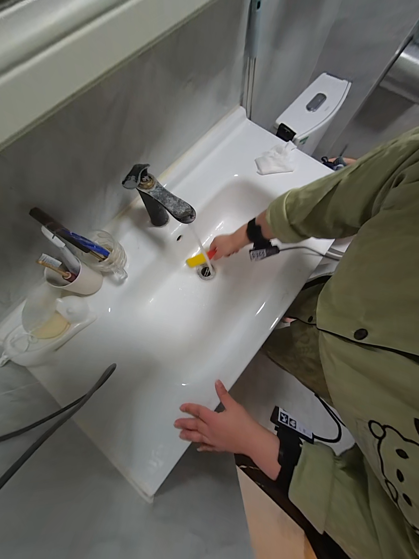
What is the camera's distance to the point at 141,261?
0.566 metres

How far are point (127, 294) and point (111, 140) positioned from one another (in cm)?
37.6

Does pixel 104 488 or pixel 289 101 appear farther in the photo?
pixel 289 101

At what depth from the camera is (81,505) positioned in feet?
0.894

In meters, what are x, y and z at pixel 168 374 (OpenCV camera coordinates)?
(-0.108, 0.248, 0.476)

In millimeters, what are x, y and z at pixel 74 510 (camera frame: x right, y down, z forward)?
(-194, 332, 262)

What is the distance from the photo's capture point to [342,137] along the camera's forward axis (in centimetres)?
117.7

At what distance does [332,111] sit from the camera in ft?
2.227

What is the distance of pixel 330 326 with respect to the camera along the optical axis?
0.276 meters

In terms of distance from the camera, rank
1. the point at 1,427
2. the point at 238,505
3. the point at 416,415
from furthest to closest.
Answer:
the point at 238,505
the point at 1,427
the point at 416,415

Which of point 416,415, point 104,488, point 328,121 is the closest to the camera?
point 416,415

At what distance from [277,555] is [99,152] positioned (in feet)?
7.202

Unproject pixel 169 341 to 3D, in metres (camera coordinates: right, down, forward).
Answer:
(-0.121, 0.187, 0.544)

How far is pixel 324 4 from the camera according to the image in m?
0.671

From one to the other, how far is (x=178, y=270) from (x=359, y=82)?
1.148 m

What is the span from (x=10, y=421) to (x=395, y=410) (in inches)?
20.74

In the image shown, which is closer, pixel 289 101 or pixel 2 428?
pixel 2 428

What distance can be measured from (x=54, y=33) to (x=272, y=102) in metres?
1.216

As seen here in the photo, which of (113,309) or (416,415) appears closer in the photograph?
(416,415)

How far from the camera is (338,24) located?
712mm

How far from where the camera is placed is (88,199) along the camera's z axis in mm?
387

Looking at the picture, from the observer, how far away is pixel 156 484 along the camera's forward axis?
0.360 meters

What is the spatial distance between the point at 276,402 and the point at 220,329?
0.864 meters
